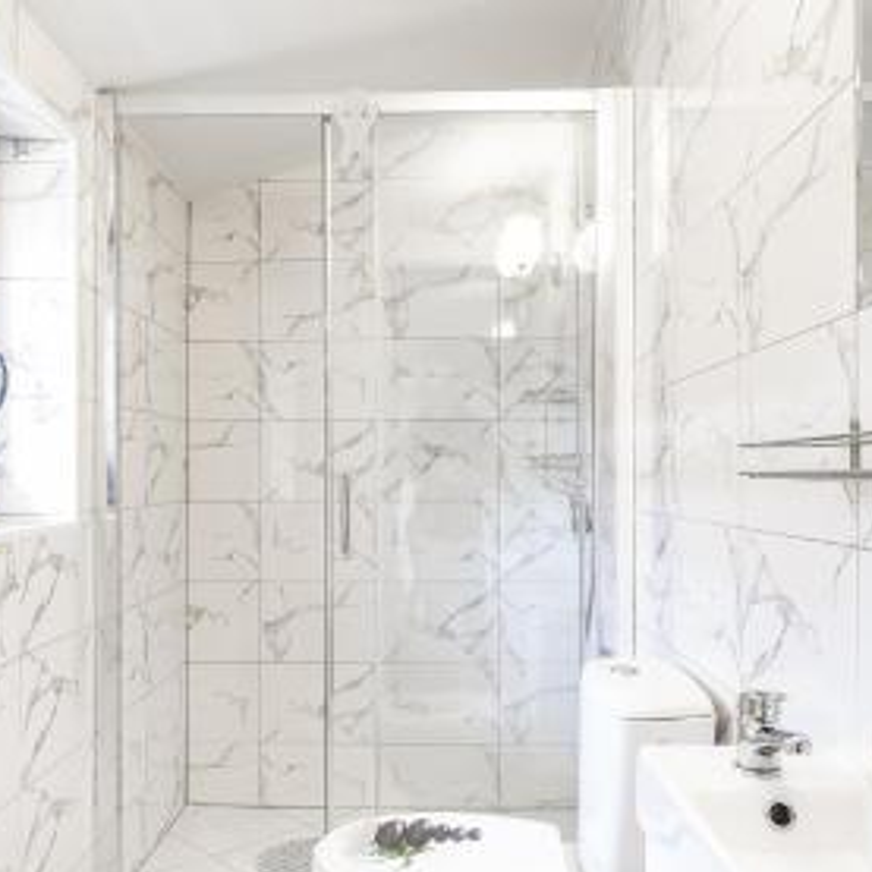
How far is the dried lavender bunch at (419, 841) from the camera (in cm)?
205.7
